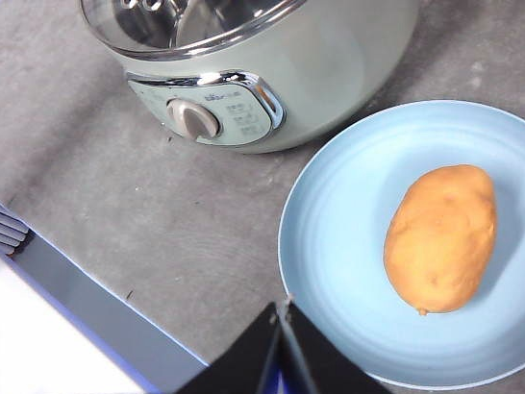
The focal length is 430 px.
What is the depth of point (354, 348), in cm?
29.1
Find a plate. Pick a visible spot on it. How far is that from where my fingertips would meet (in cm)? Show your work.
Where the fingertips would meet: at (281, 312), depth ~ 13.4 cm
Plate: at (341, 212), depth ~ 33.4 cm
Ahead = object depth - fingertip depth = 33.4 - 13.4 = 20.0 cm
Right of the fingertips ~ 4.7 cm
Down from the fingertips ~ -3.9 cm
Distance = sqrt(ahead**2 + right**2 + down**2) = sqrt(20.0**2 + 4.7**2 + (-3.9)**2) = 20.9 cm
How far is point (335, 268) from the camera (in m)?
0.321
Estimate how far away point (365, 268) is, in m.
0.313
